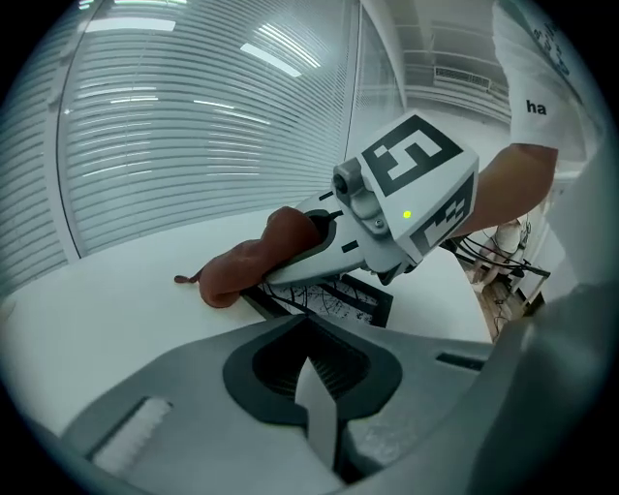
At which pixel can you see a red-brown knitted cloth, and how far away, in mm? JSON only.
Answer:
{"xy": [241, 263], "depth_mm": 135}

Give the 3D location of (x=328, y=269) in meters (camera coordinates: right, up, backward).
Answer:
(0.016, -0.019, -0.121)

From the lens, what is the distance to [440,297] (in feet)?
0.746

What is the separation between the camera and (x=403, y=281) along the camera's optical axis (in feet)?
0.850

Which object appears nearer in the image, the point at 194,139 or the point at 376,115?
the point at 194,139

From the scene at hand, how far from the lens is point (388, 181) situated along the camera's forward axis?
0.088 m

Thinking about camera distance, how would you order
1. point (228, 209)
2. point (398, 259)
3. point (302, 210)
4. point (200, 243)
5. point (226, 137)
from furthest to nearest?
1. point (228, 209)
2. point (226, 137)
3. point (200, 243)
4. point (302, 210)
5. point (398, 259)

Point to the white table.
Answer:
(115,308)

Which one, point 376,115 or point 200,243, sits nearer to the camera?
point 200,243

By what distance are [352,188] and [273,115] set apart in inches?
18.74

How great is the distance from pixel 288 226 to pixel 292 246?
0.066 feet

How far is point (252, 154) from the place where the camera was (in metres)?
0.383

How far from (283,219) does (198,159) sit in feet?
1.123

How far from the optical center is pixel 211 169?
1.035 ft

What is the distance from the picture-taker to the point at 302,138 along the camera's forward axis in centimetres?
49.4

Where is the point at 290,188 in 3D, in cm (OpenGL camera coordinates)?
(-7.9, 24.0, -56.7)

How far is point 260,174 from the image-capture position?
436mm

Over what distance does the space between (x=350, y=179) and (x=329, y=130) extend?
2.299ft

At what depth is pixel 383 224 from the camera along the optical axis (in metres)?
0.100
